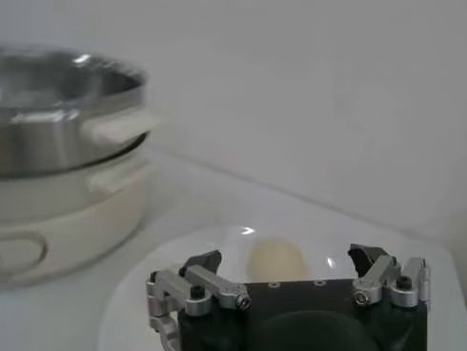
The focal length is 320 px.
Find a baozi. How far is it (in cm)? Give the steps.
Pixel: (275, 259)
Edges: (248, 260), (303, 260)
Apparent size = 303 − 248 = 55 px
Physical size ≈ 7.8 cm
Distance = focal length × physical size ÷ apparent size = 320 × 7.8 ÷ 55 = 45.4 cm
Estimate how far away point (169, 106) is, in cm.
66.9
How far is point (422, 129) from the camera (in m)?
0.51
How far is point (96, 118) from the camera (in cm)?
32.4
